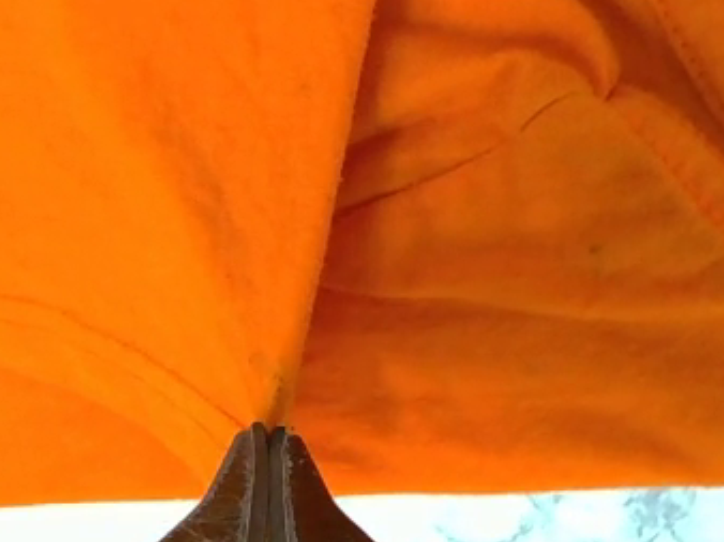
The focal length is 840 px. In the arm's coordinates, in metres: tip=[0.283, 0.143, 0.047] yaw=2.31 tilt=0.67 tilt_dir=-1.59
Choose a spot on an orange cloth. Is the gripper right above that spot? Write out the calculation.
Orange cloth: pixel (478, 151)
Going straight down, the gripper lands at: (346, 380)
Offset right in the image ≈ 0.025 m
Offset up in the image ≈ 0.051 m
Image right, in the arm's axes = (cos(yaw), sin(yaw)) = (cos(2.31), sin(2.31)) = (-0.674, 0.739)
Image up, in the arm's axes = (-sin(yaw), cos(yaw)) = (-0.739, -0.674)
Move = offset right × image right + offset up × image up = 0.025 × (-0.674, 0.739) + 0.051 × (-0.739, -0.674) = (-0.055, -0.016) m
Target = tip + move = (0.283, 0.143) + (-0.055, -0.016) = (0.228, 0.127) m
Length of the move = √((-0.055)² + (-0.016)²) = 0.057 m
Lined up (within 0.02 m)? 0.057 ≥ 0.02, so no
